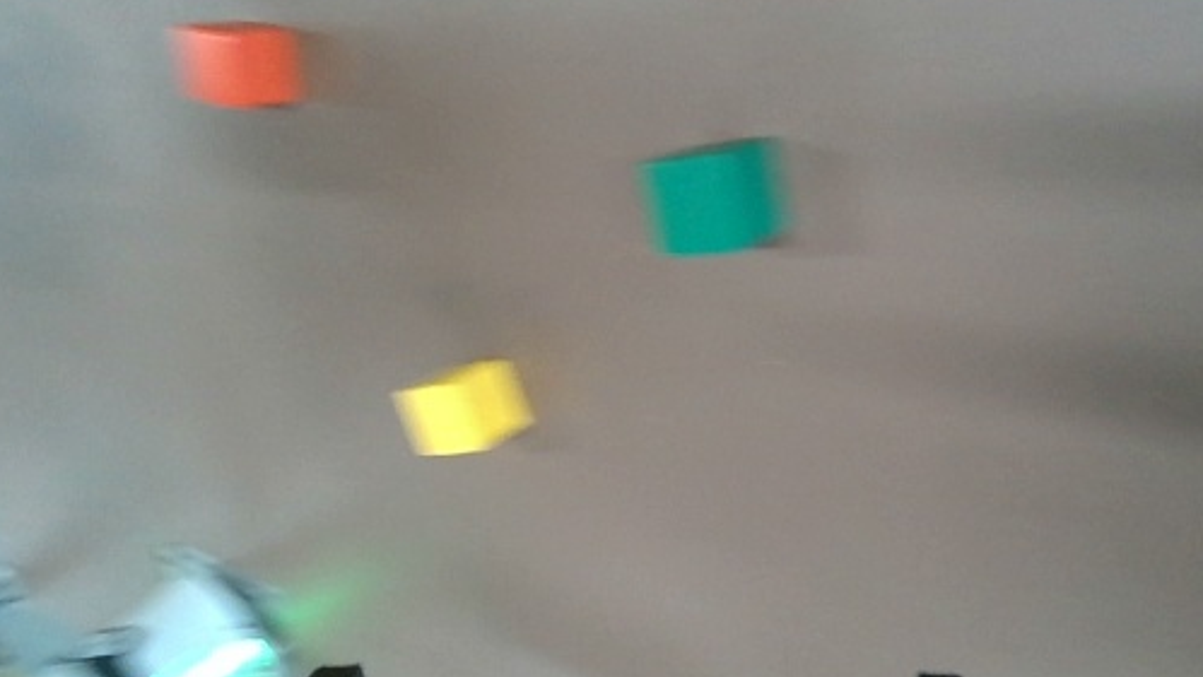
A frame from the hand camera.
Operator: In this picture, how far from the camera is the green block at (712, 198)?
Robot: 45.9 cm
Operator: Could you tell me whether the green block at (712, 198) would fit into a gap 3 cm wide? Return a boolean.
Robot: false
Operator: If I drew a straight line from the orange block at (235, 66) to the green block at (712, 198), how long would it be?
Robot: 38.1 cm
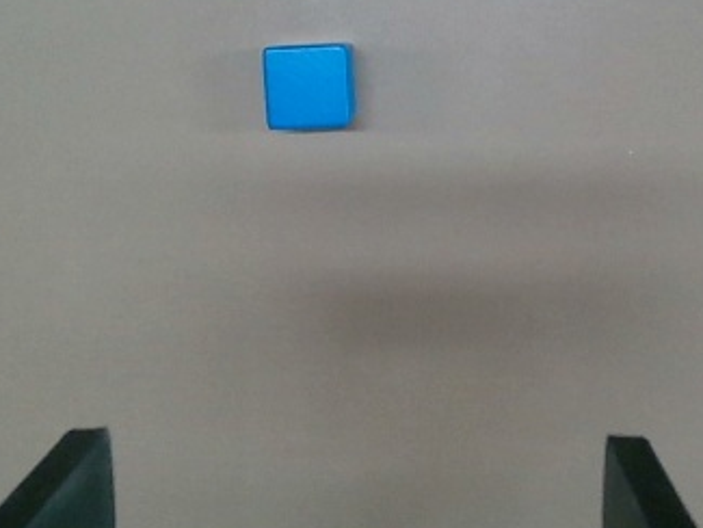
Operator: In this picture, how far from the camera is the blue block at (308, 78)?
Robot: 50.6 cm
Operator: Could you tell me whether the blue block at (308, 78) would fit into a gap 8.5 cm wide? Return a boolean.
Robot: true
